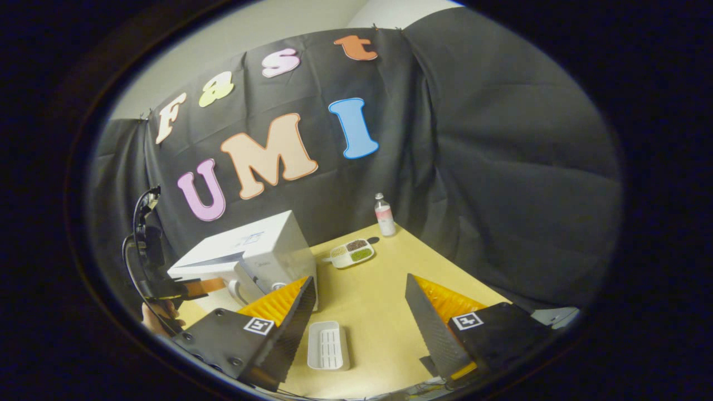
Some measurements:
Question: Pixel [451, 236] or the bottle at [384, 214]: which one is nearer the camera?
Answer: the bottle at [384, 214]

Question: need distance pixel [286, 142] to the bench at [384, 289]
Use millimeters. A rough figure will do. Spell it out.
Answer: six hundred ninety-six millimetres

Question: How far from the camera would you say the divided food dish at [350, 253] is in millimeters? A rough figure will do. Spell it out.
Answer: six hundred forty-two millimetres

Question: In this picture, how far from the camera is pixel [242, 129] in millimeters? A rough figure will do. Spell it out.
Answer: five hundred eighty-nine millimetres

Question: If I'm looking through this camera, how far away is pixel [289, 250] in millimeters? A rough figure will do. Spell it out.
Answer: four hundred eleven millimetres

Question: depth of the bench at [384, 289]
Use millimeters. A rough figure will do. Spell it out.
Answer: four hundred twenty-seven millimetres

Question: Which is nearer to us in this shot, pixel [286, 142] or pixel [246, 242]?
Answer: pixel [246, 242]

